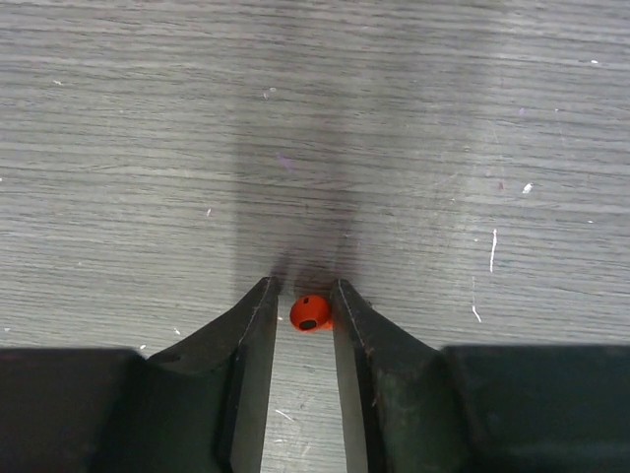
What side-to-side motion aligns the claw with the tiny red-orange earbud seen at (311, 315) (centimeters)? right: 0.3 centimetres
